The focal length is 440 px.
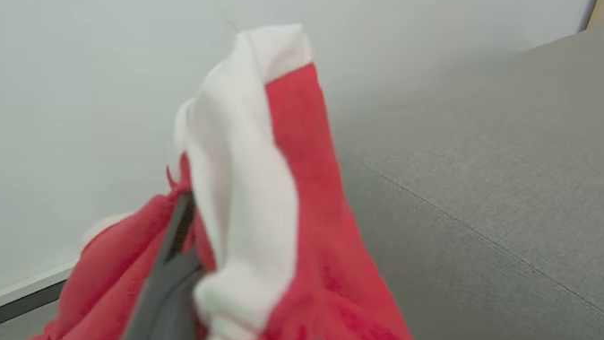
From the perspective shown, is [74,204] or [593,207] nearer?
[593,207]

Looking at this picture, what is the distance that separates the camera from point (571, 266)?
1.528 ft

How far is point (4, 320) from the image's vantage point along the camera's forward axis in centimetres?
67.6

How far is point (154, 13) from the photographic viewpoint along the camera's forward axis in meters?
0.63

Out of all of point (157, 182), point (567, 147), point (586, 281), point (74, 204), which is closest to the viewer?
point (586, 281)

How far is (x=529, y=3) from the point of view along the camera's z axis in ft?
4.37

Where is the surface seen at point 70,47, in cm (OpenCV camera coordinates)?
(-32.6, -17.6, 56.8)

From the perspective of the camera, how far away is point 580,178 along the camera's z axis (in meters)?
0.55

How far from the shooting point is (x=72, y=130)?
623mm

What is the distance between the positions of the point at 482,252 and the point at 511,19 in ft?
3.38

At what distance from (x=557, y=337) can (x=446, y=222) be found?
0.469ft

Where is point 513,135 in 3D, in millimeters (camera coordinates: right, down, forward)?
(263, -44, 615)

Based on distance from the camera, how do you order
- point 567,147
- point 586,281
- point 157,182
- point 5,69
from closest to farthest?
1. point 586,281
2. point 5,69
3. point 567,147
4. point 157,182

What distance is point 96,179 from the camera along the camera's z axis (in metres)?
0.69

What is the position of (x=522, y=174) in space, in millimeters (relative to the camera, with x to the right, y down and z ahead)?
(245, 5, 553)

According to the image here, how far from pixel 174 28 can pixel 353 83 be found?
468 mm

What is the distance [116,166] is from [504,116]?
591 millimetres

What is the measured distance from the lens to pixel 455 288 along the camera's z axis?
0.51 m

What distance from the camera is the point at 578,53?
0.87m

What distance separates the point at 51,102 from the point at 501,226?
1.955 feet

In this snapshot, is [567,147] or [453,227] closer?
[453,227]

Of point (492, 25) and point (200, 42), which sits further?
point (492, 25)

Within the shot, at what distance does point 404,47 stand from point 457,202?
2.048 feet
